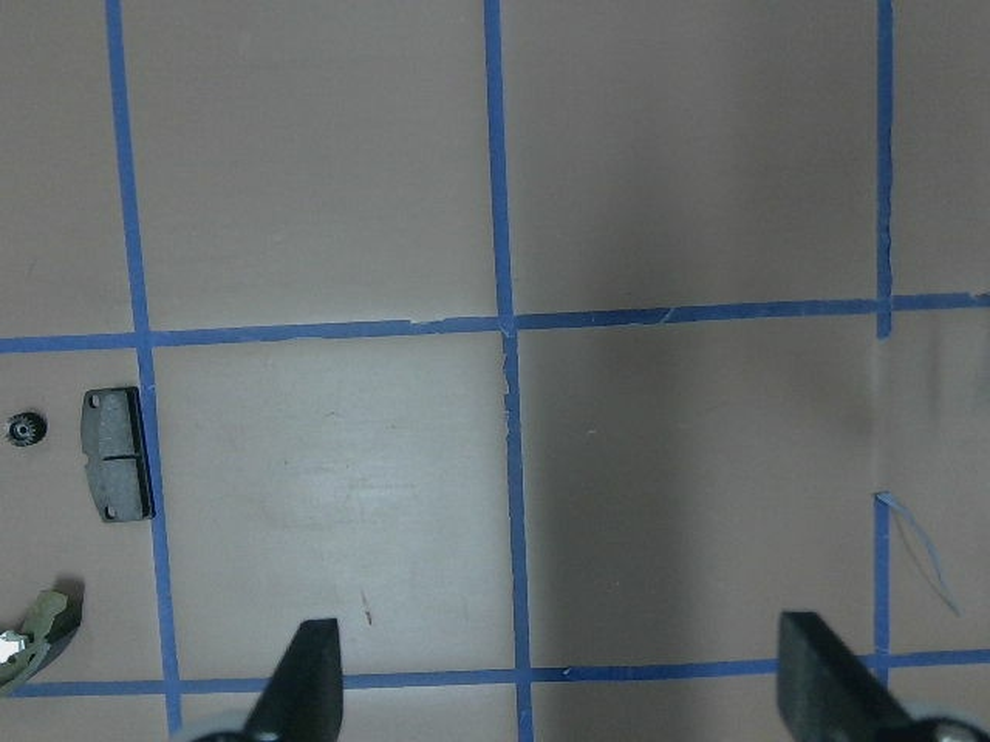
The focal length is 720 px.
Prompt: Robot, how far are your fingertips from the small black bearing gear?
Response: Roughly 449 mm

